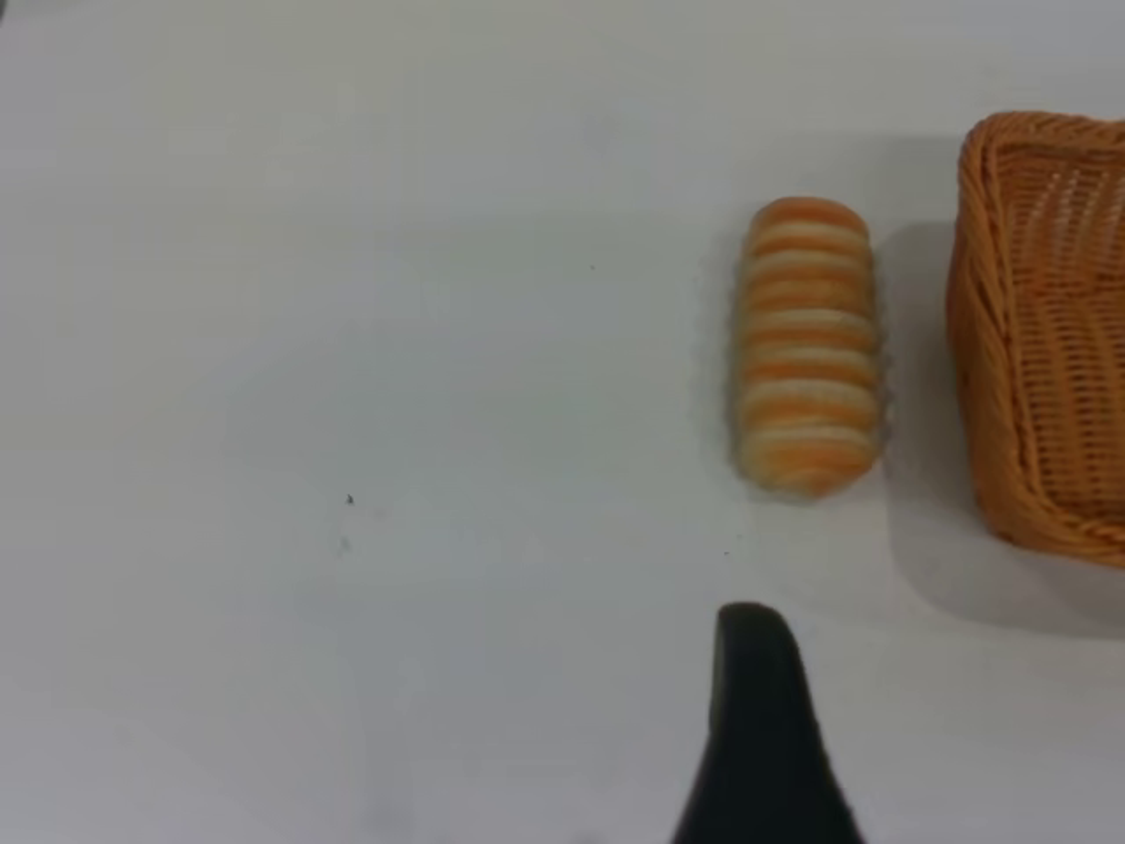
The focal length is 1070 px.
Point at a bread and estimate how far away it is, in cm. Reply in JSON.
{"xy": [807, 343], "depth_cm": 47.2}
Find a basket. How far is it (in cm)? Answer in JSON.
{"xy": [1046, 334], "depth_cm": 49.5}
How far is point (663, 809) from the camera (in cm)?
8.6
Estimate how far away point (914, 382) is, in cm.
50.9
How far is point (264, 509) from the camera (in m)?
0.460
